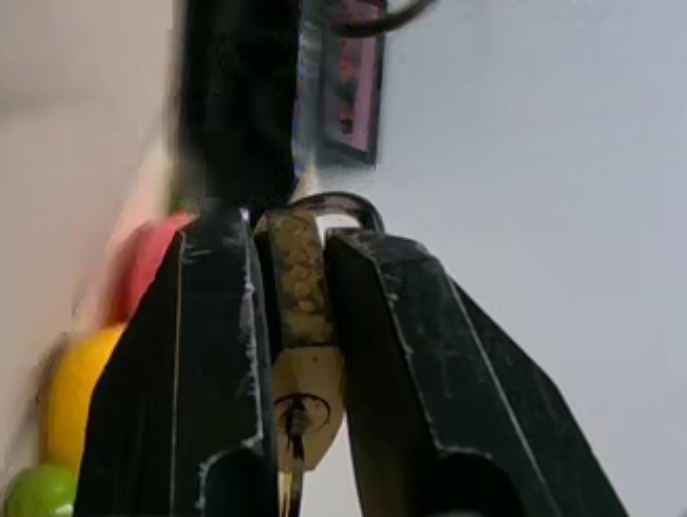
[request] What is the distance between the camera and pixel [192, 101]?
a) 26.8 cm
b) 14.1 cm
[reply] b)
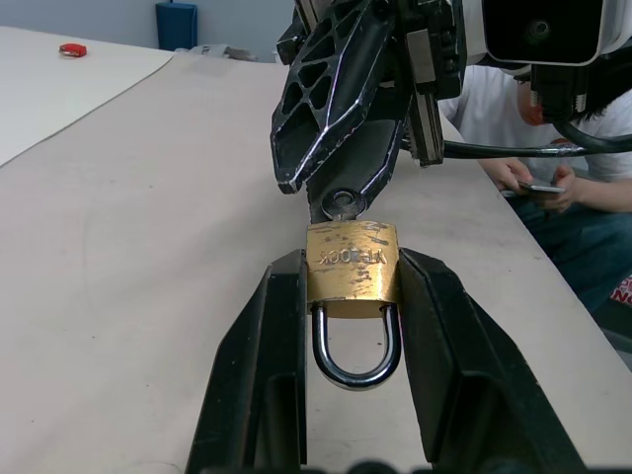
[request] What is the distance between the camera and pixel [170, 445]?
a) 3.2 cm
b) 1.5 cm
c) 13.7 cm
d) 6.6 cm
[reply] c)
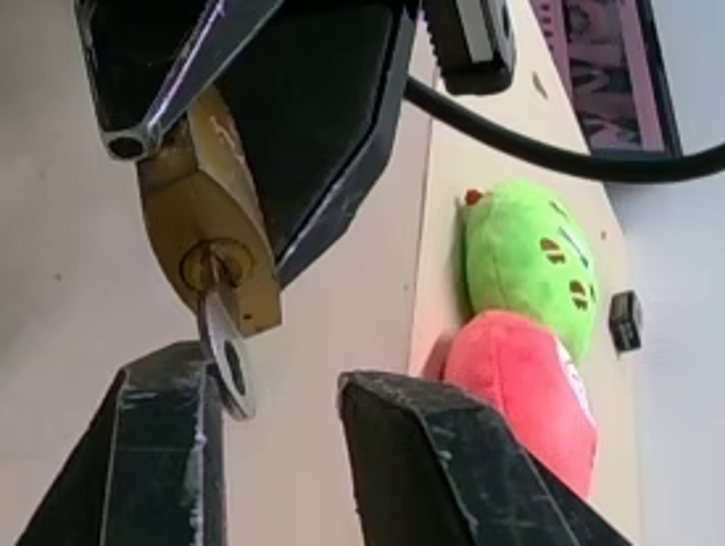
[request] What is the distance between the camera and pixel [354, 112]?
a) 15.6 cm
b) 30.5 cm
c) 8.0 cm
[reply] a)
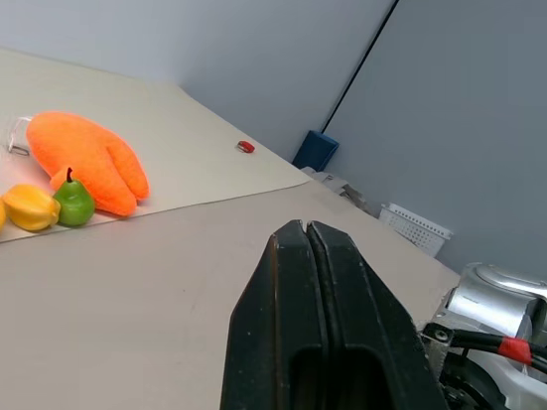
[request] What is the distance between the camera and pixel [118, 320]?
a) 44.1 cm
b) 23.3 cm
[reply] b)
